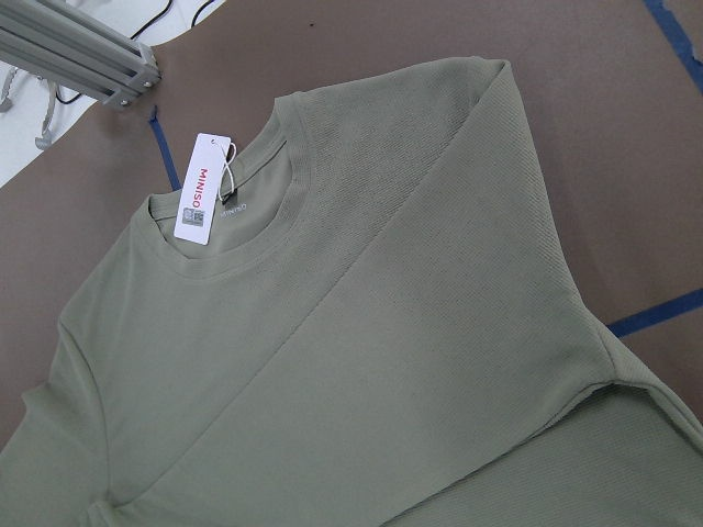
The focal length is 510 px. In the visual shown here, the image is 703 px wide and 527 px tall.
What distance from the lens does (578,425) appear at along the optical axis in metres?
0.323

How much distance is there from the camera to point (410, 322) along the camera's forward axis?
0.376 meters

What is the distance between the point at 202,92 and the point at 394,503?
1.291 ft

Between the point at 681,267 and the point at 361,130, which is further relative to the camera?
the point at 361,130

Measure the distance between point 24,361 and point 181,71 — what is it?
36.4 centimetres

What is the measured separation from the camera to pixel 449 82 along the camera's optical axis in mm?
378

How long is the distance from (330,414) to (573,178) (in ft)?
0.816

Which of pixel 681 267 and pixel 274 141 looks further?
pixel 274 141

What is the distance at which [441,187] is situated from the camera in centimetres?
37.4

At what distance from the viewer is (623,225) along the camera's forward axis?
1.063 ft

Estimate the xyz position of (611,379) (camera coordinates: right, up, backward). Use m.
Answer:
(0.155, -0.070, -0.304)

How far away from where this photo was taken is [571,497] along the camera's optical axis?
0.323 meters

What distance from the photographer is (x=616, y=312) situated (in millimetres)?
322

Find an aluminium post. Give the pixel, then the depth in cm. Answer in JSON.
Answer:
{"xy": [77, 51], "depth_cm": 42.8}

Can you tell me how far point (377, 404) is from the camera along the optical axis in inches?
15.06

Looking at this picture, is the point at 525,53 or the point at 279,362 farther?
the point at 279,362

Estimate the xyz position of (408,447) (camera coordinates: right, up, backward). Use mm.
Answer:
(40, -135, -370)

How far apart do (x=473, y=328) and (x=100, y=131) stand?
436 millimetres
